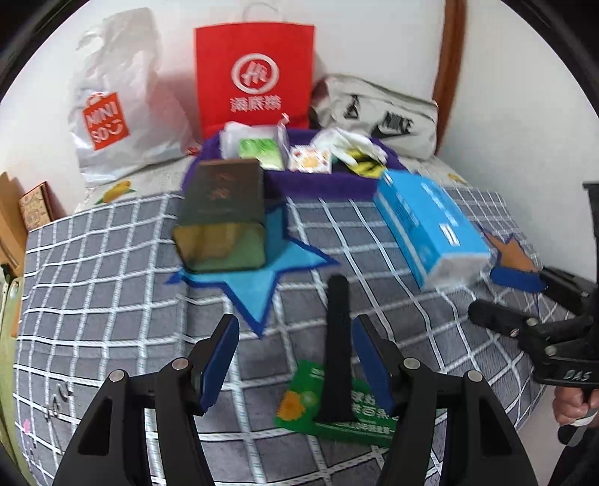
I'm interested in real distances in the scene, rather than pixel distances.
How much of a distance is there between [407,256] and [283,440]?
0.713 feet

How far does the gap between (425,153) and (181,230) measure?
0.578 metres

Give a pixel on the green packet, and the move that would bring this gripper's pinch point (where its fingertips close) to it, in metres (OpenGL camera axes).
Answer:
[299, 407], offset (0.003, -0.067, -0.004)

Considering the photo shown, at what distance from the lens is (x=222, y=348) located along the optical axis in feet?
0.286

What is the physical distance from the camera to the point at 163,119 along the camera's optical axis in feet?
0.973

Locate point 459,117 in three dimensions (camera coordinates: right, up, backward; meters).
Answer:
(0.537, 0.466, -0.498)

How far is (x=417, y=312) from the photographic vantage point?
191mm

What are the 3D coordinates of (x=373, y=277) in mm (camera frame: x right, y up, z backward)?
(78, -18, -220)

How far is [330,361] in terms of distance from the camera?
0.523 ft

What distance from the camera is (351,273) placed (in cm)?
22.1

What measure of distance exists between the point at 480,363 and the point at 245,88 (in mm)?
544

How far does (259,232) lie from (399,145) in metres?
0.453

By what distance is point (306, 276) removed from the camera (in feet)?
0.704

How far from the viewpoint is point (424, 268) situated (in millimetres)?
202

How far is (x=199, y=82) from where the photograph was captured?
310 millimetres

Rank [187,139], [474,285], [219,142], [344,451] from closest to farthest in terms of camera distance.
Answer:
1. [344,451]
2. [474,285]
3. [219,142]
4. [187,139]

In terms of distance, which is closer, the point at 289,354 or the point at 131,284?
the point at 289,354

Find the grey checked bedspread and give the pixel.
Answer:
[93, 299]

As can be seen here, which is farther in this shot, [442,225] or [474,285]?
[474,285]
